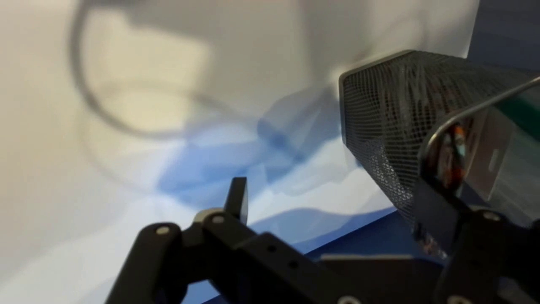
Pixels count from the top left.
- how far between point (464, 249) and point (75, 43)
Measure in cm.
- Approx. 19.1 cm.
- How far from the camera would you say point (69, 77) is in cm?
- Approx. 16.6 cm.
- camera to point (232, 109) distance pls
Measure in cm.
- Approx. 21.1 cm.
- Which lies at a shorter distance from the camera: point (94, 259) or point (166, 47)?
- Point (166, 47).
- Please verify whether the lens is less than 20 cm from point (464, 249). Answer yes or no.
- Yes.
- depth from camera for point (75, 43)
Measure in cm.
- Approx. 15.9 cm.
